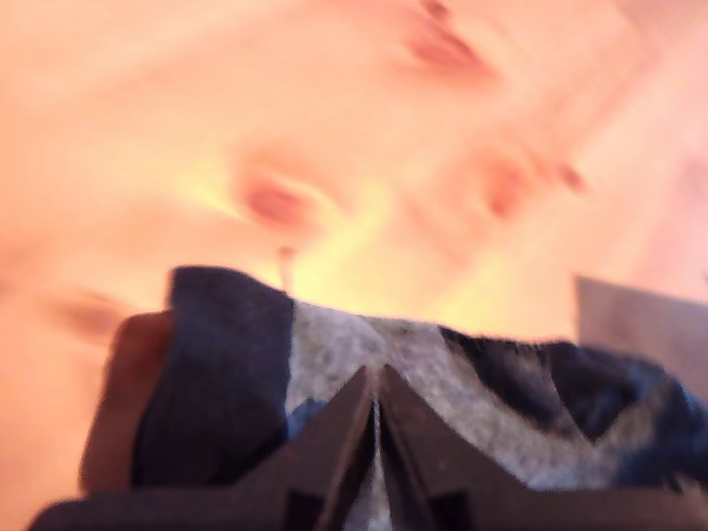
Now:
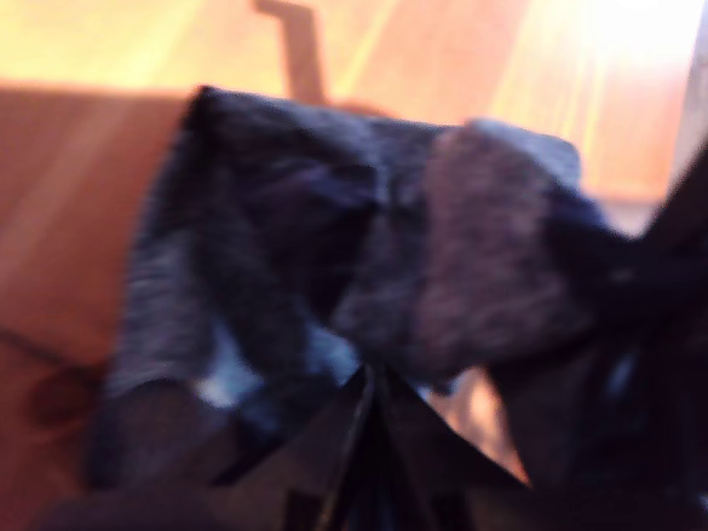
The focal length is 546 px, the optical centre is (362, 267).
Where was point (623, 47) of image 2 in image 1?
out of view
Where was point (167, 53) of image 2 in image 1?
[638, 236]
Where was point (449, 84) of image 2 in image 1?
out of view
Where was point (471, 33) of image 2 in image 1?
out of view
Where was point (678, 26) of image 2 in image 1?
out of view
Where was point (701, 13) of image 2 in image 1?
out of view
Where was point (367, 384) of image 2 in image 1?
on the gripper
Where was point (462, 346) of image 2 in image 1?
on the gripper
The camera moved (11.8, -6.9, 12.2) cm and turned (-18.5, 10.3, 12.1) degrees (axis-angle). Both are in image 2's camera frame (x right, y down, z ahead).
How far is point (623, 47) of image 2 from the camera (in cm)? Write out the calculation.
Same point in image 1: out of view, so can't triangulate
Depth by eye ≈ 23.1 cm
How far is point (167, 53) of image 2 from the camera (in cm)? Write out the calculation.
Same point in image 1: (638, 236)
Lens distortion: small
With the camera's turn undone = (638, 236) rotated by (18.5, -10.3, -12.1) degrees = (511, 9)
Disparity in x = 511 - 167 = 344 px
Pixels from centre = 511 - 362 = 149 px
Depth = (focal length * move right - pixels from centre * move ahead) / disparity = (546 * 11.8 - 149 * 12.2) / 344 = (6442.8 - 1817.8) / 344 = 4625 / 344 = 13.4 cm
